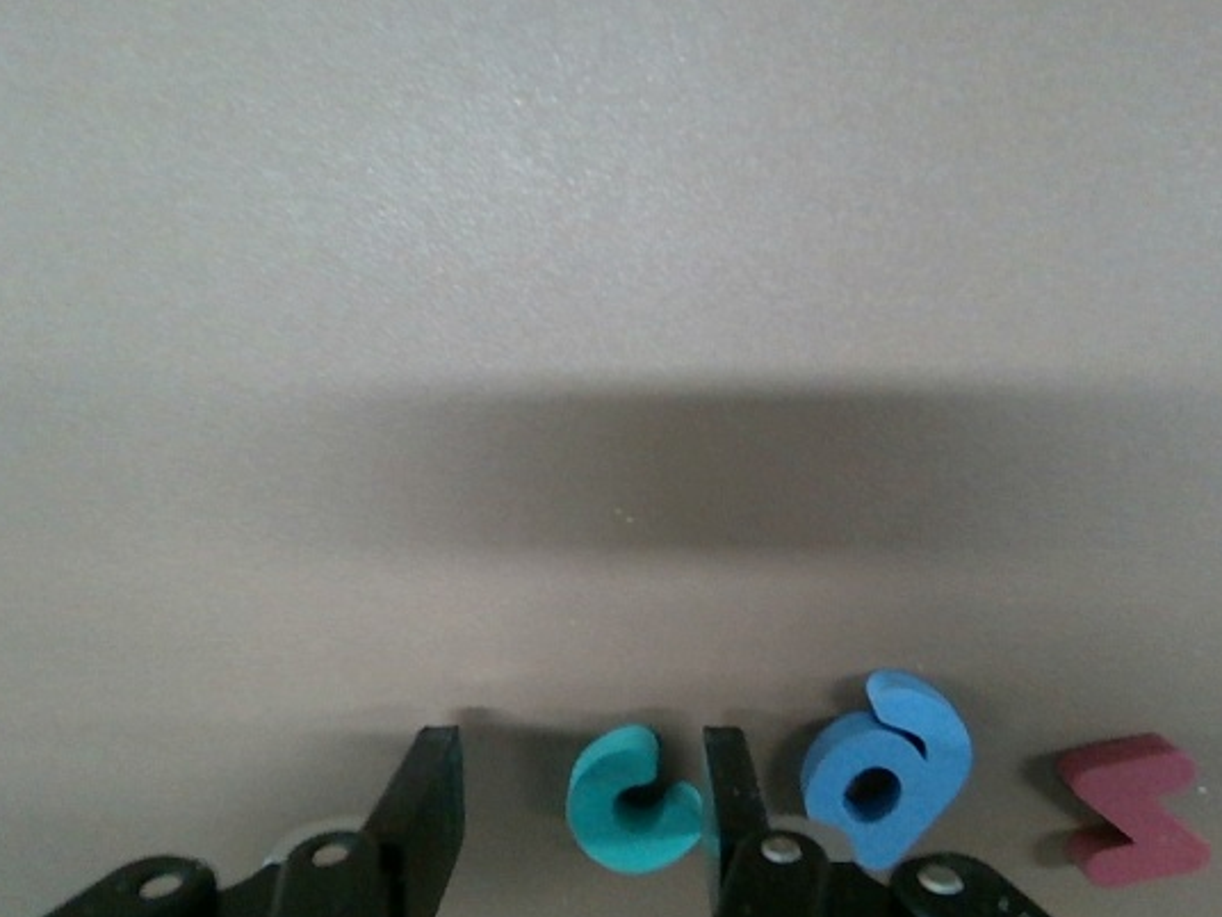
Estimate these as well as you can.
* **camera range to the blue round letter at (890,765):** 15.8 centimetres.
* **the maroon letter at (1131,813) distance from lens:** 15.9 centimetres.
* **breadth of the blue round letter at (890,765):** 3.2 centimetres.
